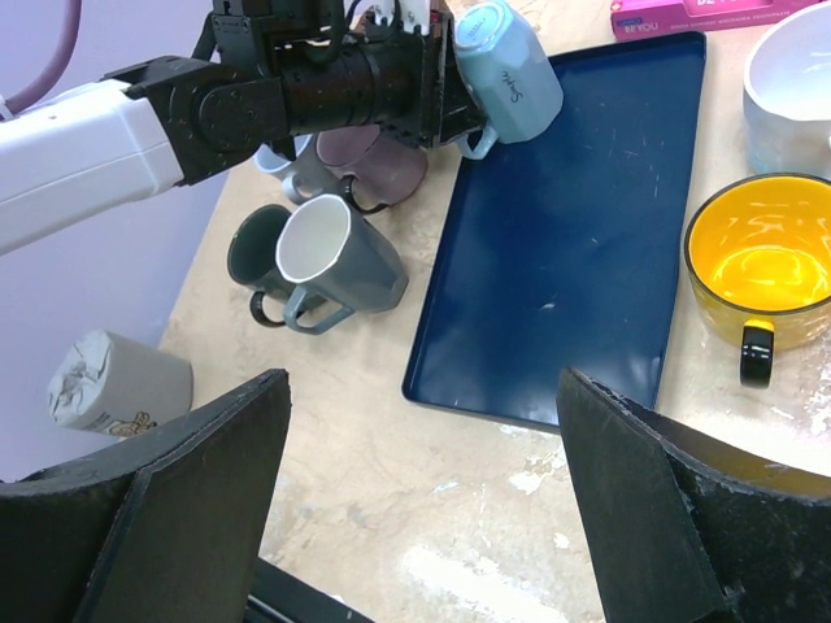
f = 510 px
After turning the image 90 degrees counterclockwise, is the dark grey mug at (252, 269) below or above the handle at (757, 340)? Answer: Below
If a scanner bar swept this photo starting at its right side, which would it pass over later, the dark grey mug or the handle? Answer: The dark grey mug
If this were one lens of a stereo pair, which would show the larger disparity between left and right images: the handle or the dark grey mug? Answer: The handle
